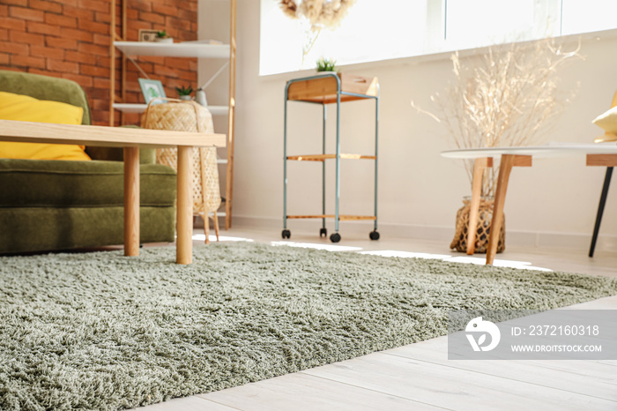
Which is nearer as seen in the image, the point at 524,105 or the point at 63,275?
the point at 63,275

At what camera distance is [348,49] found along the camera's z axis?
4289mm

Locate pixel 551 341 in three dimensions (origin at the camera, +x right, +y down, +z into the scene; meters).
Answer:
(0.47, 0.26, 1.22)

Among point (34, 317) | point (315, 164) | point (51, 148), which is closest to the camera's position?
point (34, 317)

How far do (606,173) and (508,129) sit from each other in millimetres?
527

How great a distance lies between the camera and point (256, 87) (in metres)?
4.73

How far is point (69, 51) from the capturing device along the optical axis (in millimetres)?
4328

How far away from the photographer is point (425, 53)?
3828mm

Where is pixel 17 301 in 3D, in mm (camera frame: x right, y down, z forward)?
(-682, 224, 1476)

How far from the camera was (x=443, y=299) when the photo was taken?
153cm

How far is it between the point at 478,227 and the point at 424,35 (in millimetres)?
1436

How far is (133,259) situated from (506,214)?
208 cm

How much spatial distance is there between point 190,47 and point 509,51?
2222mm

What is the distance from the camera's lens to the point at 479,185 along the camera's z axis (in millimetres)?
2666

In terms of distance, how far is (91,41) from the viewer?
4449 millimetres

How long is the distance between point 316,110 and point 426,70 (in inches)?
33.9

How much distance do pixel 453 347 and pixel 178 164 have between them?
135 cm

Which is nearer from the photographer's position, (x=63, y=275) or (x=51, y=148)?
(x=63, y=275)

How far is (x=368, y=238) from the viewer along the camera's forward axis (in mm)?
3762

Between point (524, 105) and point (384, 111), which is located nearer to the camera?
point (524, 105)

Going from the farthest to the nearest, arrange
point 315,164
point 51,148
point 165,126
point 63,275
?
1. point 315,164
2. point 165,126
3. point 51,148
4. point 63,275

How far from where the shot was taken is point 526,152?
2168 millimetres

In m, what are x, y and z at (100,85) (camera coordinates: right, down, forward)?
(-1.49, -0.87, 4.54)
